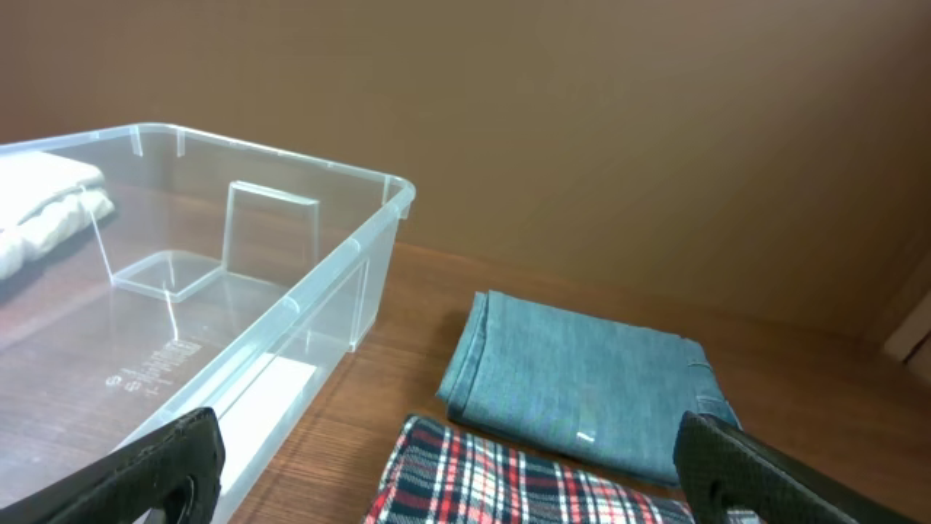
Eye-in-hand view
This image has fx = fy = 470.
How far left/right, up/down and in/out from the fingertips is the plaid? Give it in centimetres. Just the number. Positive means left and down and forward. -> [+0.3, +15.2, +11.9]
How far ahead of the fingertips is the denim, measured along the gripper's pointing direction? Give it in centimetres. Just the number. -> 22.8
Is the container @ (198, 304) located at the right of the gripper, in this picture? (yes/no) -> no
Must the jaws be moved left so they line up with the denim? (yes/no) -> no
